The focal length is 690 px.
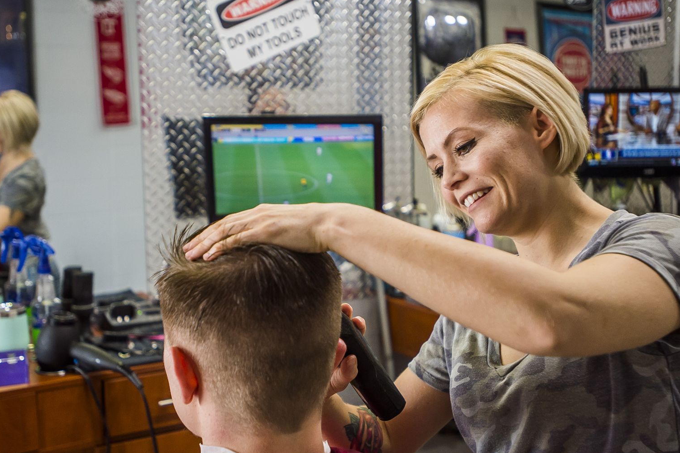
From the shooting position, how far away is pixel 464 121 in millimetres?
1256

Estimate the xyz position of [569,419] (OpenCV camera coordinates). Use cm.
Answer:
(36, 30, 109)

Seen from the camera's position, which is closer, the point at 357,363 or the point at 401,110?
the point at 357,363

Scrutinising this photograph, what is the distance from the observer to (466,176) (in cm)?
127

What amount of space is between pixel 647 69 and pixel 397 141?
1.57 m

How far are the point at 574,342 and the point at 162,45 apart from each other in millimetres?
2179

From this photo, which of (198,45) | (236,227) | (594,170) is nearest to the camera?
(236,227)

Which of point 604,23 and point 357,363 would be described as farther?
point 604,23

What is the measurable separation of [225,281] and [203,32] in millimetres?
1958

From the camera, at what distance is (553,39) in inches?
143

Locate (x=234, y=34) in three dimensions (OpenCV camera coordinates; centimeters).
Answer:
(-42, -76, 272)

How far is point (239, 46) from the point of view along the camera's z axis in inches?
108

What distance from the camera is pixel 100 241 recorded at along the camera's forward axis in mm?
2937

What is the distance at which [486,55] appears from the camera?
1.30m

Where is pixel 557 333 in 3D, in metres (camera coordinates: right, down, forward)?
(0.26, 0.13, 0.84)

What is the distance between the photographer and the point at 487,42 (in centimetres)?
356

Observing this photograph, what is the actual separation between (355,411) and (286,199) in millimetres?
1386

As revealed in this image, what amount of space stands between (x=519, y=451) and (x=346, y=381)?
30 centimetres

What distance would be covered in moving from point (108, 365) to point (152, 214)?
2.63ft

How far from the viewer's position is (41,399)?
6.38ft

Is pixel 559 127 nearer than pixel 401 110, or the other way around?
pixel 559 127

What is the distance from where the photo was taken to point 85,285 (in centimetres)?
255

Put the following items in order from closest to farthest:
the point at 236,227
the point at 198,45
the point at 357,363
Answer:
the point at 236,227
the point at 357,363
the point at 198,45
